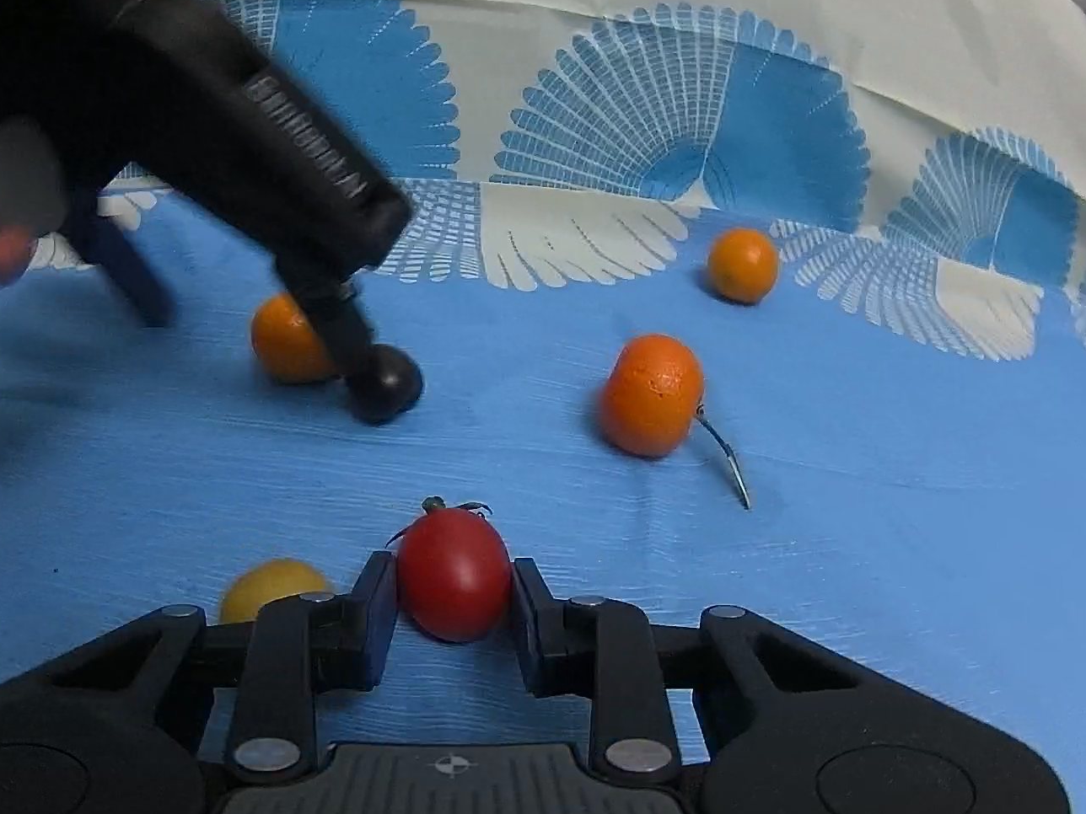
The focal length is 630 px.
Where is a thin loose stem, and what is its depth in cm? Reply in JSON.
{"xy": [729, 457], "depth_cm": 18.8}
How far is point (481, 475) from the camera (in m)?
0.19
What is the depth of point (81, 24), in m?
0.09
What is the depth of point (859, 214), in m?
0.37
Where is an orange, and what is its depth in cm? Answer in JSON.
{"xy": [291, 340], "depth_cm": 20.9}
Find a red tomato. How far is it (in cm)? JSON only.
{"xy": [456, 575], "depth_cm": 12.2}
